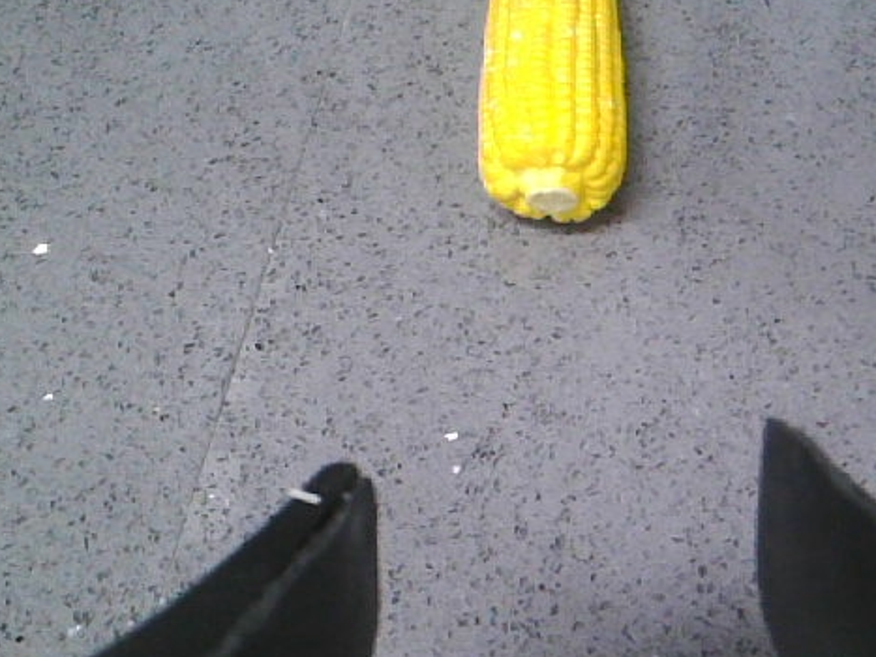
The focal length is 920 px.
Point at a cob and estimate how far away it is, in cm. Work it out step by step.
Position in the image: (550, 104)
Edges: (484, 40), (619, 40)
Span in the image = 619 - 484 = 135 px
Real span ≈ 4.8 cm
Distance = focal length · real span / span in the image = 920 · 4.8 / 135 = 32.7 cm
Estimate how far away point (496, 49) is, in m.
0.326
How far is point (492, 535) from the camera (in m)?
0.269
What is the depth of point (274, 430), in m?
0.286
